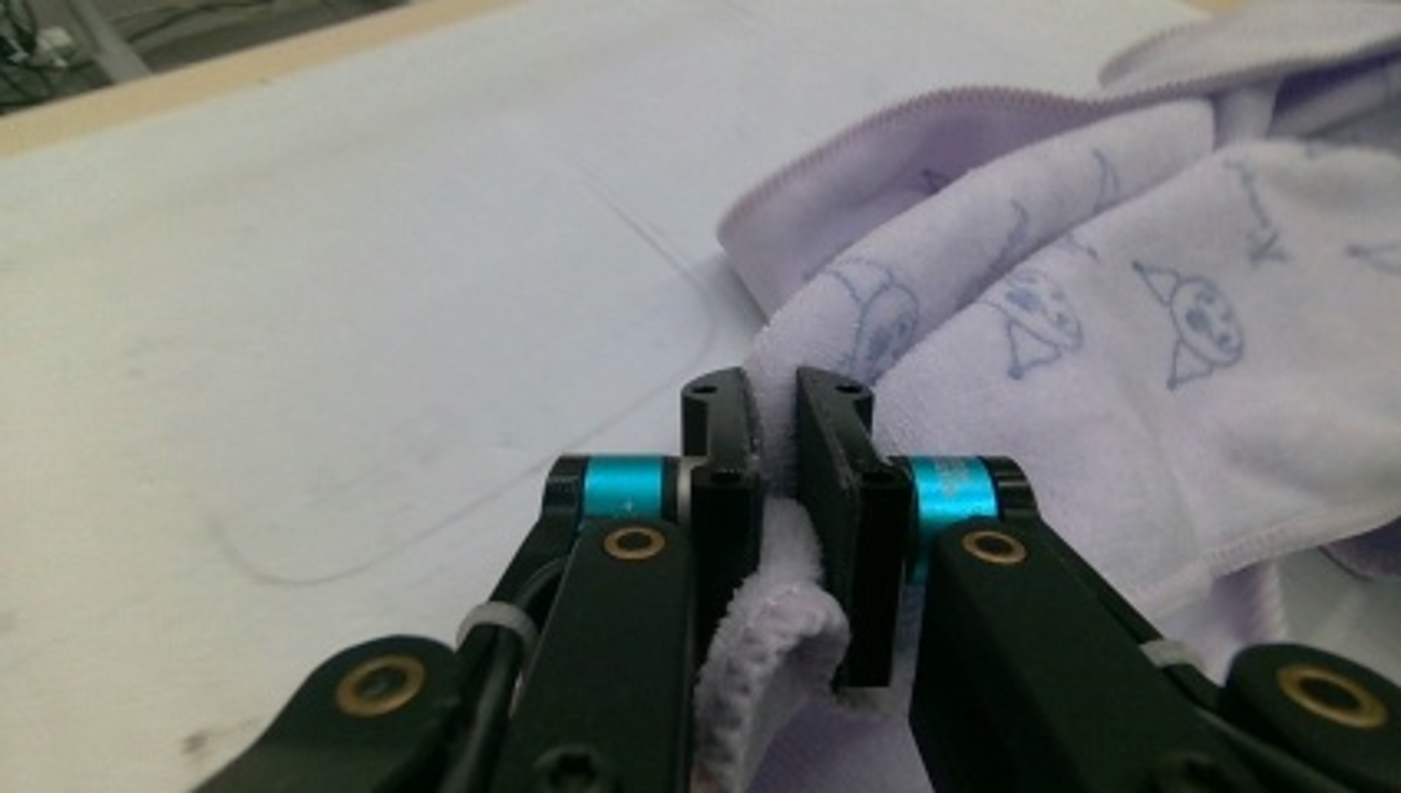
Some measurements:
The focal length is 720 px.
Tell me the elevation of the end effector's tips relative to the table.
6.5 centimeters.

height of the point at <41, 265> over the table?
0.0 centimeters.

